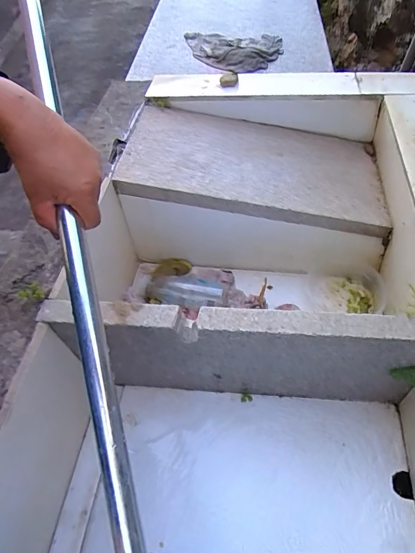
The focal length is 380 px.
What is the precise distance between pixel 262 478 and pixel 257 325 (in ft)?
0.894

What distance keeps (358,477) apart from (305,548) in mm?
117

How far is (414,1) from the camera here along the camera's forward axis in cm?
90.2

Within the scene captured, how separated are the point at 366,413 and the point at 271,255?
32.4 cm

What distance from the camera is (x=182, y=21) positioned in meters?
1.307

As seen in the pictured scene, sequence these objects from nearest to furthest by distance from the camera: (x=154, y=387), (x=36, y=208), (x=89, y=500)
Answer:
(x=36, y=208) < (x=89, y=500) < (x=154, y=387)

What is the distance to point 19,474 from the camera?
0.474m

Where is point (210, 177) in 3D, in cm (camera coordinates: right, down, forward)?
(0.7, -18.7, 69.3)

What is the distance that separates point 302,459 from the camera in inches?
23.44

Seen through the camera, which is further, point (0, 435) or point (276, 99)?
point (276, 99)

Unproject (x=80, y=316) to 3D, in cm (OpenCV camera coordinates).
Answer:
(-11.7, 3.5, 37.5)

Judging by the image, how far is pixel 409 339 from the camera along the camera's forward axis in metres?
0.432

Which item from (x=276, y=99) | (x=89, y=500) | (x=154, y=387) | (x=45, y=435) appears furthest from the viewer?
(x=276, y=99)

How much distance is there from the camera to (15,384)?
46.3 cm

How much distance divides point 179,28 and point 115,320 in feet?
3.965

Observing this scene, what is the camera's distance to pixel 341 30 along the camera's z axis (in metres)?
1.904

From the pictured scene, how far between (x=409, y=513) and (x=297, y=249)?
1.437ft

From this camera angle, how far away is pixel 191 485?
1.974 feet

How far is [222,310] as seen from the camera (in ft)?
1.577

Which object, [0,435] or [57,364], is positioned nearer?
[0,435]

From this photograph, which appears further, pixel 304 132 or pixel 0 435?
pixel 304 132

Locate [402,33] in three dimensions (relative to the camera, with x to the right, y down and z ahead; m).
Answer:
(0.592, -0.740, 1.034)

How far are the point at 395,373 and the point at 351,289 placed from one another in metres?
0.286
